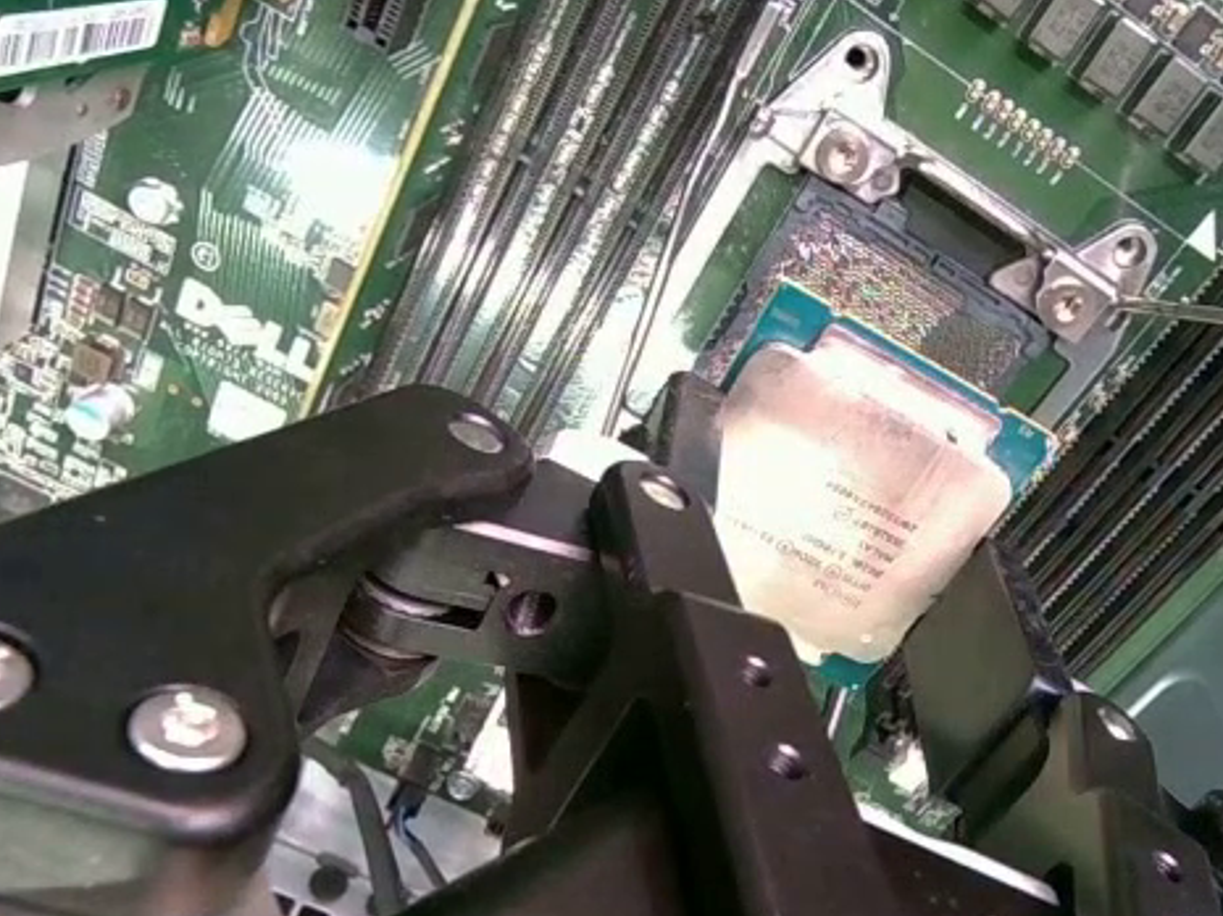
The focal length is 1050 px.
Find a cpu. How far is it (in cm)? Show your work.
Position in the image: (858, 498)
Edge pixels: (724, 376), (958, 568)
Size in pixels = √((958 - 724)² + (568 - 376)²) = 303 px
Real size ≈ 4.5 cm
Depth = focal length × real size / size in pixels = 1050 × 4.5 / 303 = 15.6 cm
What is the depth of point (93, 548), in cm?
7.2
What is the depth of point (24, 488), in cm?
21.4
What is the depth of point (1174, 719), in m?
0.213
